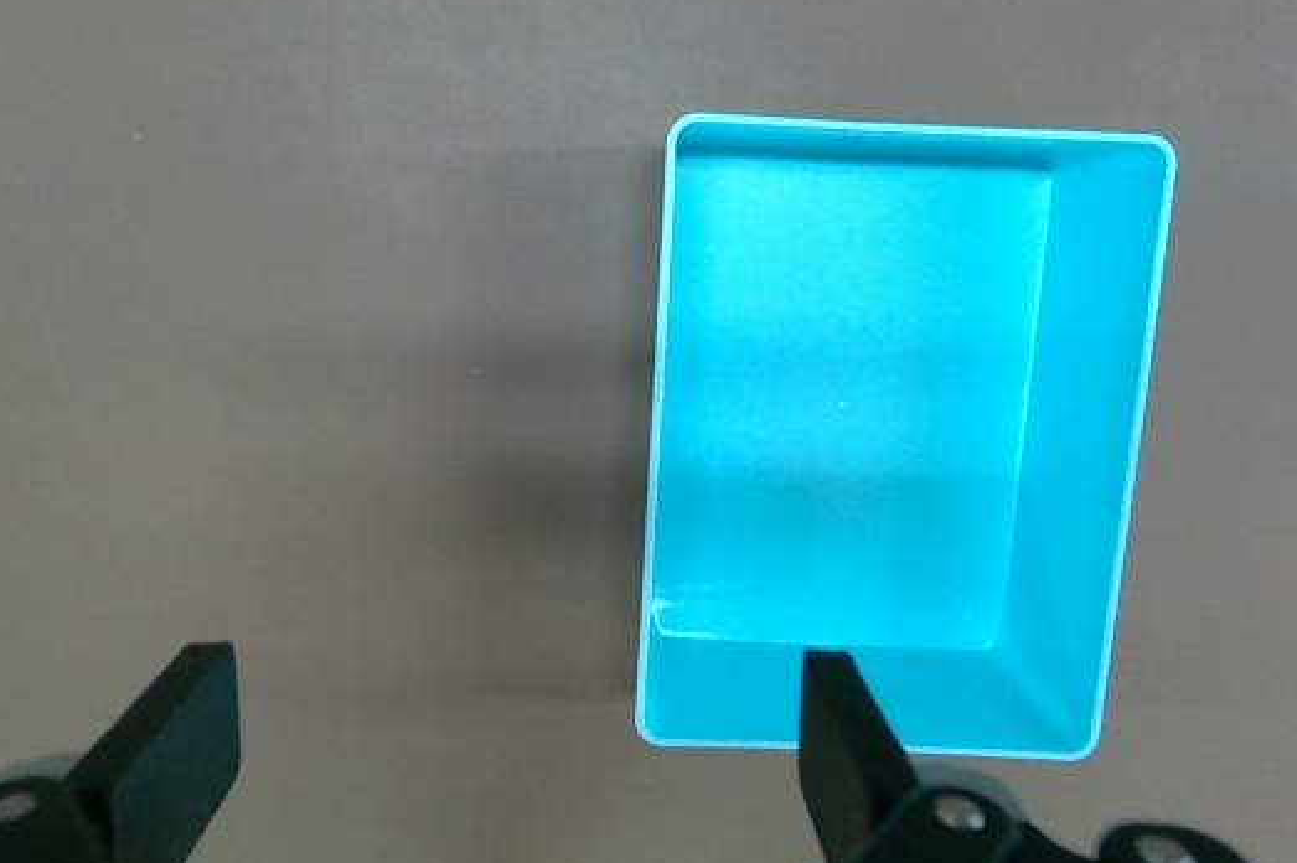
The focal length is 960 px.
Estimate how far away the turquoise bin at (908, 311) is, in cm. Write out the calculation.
Real size: about 25.2 cm
Opposite edges: (654, 425), (1137, 451)
Size in pixels = sqrt((1137 - 654)^2 + (451 - 425)^2) = 484 px
Distance = focal length * real size / size in pixels = 960 * 25.2 / 484 = 50.0 cm
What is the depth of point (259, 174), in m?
0.55
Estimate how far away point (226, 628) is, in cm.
58.6
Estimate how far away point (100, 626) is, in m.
0.59
